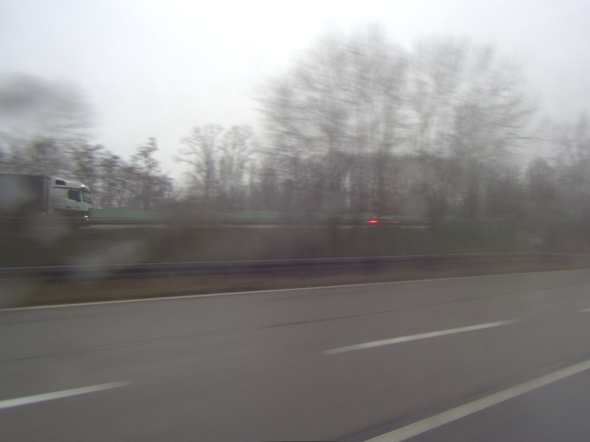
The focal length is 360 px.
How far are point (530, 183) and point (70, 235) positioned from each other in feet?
90.0

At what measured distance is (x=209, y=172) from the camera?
2125 cm

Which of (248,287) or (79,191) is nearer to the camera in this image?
(248,287)

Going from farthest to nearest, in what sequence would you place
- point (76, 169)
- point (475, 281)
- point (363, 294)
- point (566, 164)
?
point (566, 164), point (76, 169), point (475, 281), point (363, 294)

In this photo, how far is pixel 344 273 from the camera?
34.3 ft

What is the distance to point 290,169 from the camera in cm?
2053

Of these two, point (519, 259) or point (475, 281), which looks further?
point (519, 259)

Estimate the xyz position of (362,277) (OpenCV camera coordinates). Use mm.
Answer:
(1806, 1445, 9589)

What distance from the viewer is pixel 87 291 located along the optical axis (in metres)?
7.42

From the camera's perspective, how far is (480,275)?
10752mm

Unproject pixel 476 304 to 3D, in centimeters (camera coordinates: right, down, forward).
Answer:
(343, 153, 676)

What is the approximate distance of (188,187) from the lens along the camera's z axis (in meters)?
20.3

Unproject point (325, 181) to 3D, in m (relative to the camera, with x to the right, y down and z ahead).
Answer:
(1.94, -2.34, 22.55)

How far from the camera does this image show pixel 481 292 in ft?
26.2

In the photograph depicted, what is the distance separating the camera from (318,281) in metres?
8.90

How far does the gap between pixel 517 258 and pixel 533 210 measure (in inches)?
427

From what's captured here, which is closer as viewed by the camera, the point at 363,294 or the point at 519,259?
the point at 363,294

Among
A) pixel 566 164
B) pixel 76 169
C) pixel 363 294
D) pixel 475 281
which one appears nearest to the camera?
pixel 363 294

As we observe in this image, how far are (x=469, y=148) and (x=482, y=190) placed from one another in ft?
9.24

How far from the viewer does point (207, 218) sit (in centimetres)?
2023

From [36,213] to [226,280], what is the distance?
15.4m

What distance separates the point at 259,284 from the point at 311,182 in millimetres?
14008

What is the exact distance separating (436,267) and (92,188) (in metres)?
17.8
